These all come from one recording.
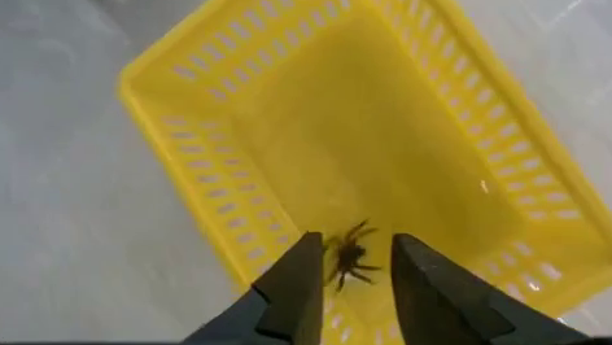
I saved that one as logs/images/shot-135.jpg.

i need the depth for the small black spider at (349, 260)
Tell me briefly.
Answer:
About 7.6 in from the camera.
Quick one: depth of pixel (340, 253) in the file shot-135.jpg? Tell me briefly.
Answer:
Somewhere near 7.6 in.
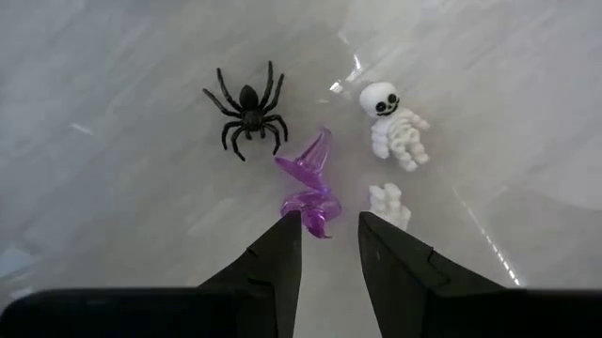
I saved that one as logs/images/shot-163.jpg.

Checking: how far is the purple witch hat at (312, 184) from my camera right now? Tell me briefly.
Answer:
Approximately 4.5 in.
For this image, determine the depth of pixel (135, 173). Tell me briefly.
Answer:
The camera is 4.4 in from pixel (135, 173).
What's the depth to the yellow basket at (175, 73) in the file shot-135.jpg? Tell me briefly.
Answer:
The depth is 6.7 in.
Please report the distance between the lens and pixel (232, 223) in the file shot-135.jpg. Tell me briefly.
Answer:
Depth: 6.5 in.
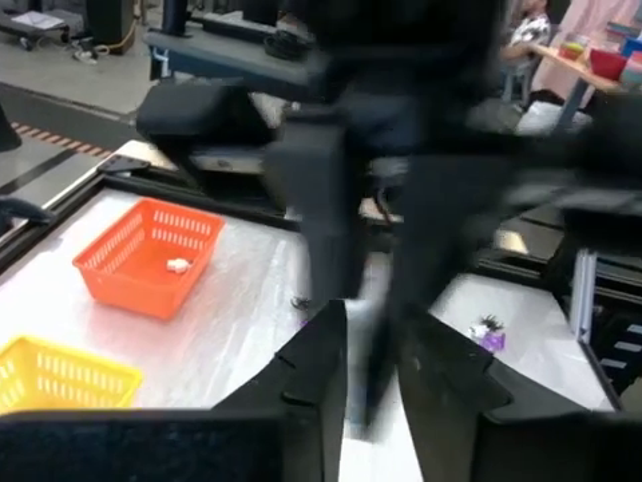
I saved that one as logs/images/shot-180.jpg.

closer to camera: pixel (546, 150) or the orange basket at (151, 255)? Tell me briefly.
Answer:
Pixel (546, 150) sits closer.
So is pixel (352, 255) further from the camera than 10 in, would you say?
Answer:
no
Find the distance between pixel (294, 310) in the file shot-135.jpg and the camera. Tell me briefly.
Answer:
Depth: 2.6 in.
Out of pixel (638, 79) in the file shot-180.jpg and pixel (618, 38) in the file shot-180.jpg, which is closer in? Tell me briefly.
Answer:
Pixel (638, 79) in the file shot-180.jpg is the nearer one.
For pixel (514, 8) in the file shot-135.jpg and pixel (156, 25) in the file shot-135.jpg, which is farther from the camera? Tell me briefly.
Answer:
It would be pixel (156, 25) in the file shot-135.jpg.
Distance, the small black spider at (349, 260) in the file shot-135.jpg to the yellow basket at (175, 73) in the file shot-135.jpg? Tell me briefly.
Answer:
approx 4.3 in
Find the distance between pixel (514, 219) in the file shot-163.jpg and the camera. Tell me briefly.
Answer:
Looks like 5.5 in.
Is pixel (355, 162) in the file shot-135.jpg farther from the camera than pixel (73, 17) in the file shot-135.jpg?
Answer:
no
